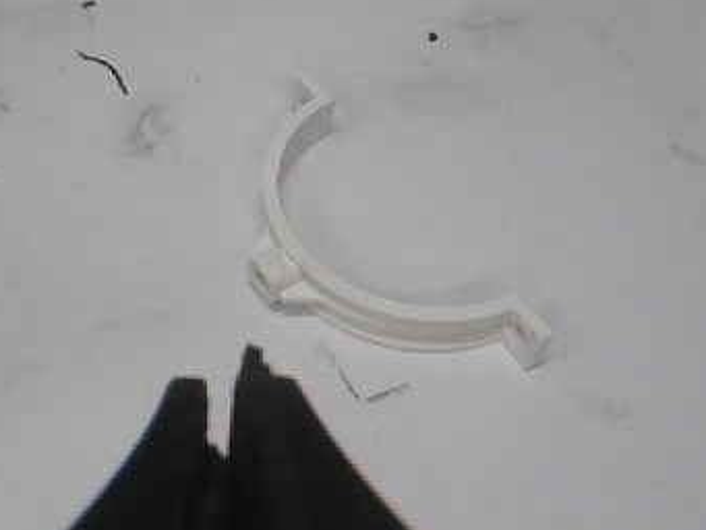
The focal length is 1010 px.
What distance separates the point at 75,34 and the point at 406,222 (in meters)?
0.18

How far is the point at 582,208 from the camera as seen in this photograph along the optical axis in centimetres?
42.4

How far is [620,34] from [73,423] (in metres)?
0.32

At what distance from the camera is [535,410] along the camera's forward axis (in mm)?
364

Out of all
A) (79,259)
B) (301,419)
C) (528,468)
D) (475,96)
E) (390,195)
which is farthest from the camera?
(475,96)

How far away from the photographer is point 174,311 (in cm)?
36.9

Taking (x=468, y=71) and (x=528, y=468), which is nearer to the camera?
(x=528, y=468)

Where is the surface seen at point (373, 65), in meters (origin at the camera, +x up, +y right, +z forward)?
(0.091, 0.009, 0.463)

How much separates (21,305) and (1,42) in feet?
0.48

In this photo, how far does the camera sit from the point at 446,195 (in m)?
0.42

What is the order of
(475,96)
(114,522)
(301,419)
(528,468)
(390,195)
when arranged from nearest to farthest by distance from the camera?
(114,522), (301,419), (528,468), (390,195), (475,96)

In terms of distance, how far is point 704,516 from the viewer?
34.9 cm

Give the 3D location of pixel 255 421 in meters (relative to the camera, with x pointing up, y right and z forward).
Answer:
(-0.017, -0.011, 0.110)

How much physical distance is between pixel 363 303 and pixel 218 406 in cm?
6.2

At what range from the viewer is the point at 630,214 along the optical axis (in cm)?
42.6

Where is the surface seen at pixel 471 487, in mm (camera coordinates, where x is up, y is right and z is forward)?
(-73, 38, 344)

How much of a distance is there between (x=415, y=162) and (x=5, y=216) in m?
0.17

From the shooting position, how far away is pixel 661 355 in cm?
38.5

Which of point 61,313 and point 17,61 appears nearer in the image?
point 61,313

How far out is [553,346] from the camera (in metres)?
0.38

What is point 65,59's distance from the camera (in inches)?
17.38

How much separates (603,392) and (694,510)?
0.05m
